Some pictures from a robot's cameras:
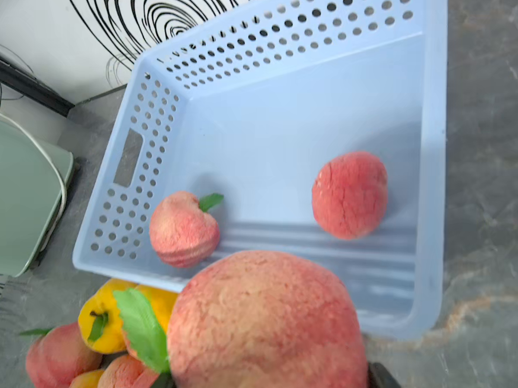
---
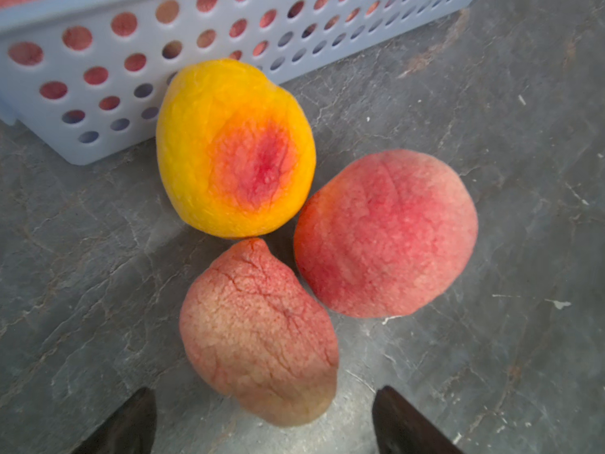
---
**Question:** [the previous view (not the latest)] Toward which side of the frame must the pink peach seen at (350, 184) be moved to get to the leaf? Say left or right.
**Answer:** left

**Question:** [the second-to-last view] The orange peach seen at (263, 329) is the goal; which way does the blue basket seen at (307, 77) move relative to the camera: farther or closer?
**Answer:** closer

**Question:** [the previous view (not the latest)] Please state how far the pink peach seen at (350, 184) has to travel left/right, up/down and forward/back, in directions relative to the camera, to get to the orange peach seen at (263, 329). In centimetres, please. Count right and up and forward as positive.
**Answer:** -5.3, -4.6, -11.4

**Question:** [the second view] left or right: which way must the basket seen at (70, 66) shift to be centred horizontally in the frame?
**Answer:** right

